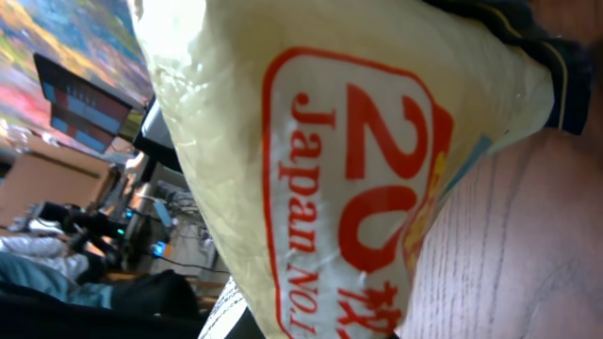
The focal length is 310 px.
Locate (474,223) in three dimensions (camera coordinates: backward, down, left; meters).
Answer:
(-0.261, 0.048, -0.151)

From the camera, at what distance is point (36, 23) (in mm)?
1155

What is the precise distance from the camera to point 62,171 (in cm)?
227.4

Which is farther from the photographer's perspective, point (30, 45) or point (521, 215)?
point (30, 45)

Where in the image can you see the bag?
(329, 169)

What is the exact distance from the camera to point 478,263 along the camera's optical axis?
0.246m

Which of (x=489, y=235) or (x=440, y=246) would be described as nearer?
(x=489, y=235)

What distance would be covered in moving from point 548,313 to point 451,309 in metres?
0.065

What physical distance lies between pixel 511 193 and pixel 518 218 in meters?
0.023

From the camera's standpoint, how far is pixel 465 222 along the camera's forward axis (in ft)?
0.875

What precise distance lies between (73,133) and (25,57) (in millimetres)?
372

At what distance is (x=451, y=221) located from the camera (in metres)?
0.277

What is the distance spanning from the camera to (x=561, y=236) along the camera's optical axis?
8.37 inches

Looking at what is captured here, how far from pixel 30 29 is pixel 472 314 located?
166.3 centimetres

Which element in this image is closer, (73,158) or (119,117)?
(119,117)

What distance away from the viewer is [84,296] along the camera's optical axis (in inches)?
39.60

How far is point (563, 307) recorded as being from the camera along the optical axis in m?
0.197

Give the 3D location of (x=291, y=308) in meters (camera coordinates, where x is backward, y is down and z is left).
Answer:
(-0.063, 0.029, 0.001)
